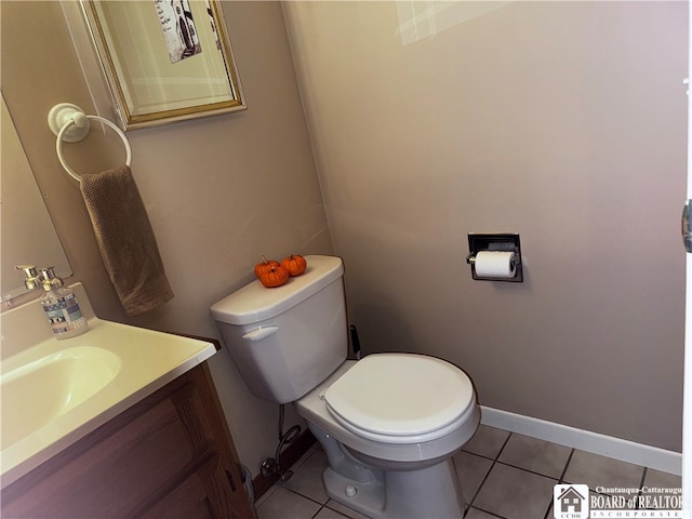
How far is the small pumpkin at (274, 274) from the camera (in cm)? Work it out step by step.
Edge pixels: (258, 276), (290, 276)
True span ≈ 10.0 cm
Span in the image = 290 − 258 = 32 px
Focal length ≈ 460 px
Distance = focal length × true span ÷ span in the image = 460 × 10.0 ÷ 32 = 143.8 cm
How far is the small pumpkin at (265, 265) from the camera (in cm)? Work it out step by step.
Edge pixels: (267, 258), (257, 278)
True span ≈ 7.1 cm
Span in the image = √((267 − 257)² + (278 − 258)²) = 22 px
Distance = focal length × true span ÷ span in the image = 460 × 7.1 ÷ 22 = 148.5 cm
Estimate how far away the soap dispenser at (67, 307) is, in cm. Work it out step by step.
Edge pixels: (44, 267), (74, 336)
True span ≈ 17.5 cm
Span in the image = √((74 − 44)² + (336 − 267)²) = 75 px
Distance = focal length × true span ÷ span in the image = 460 × 17.5 ÷ 75 = 107.3 cm
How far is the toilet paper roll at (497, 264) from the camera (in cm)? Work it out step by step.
Edge pixels: (474, 265), (515, 265)
True span ≈ 13.0 cm
Span in the image = 515 − 474 = 41 px
Distance = focal length × true span ÷ span in the image = 460 × 13.0 ÷ 41 = 145.9 cm
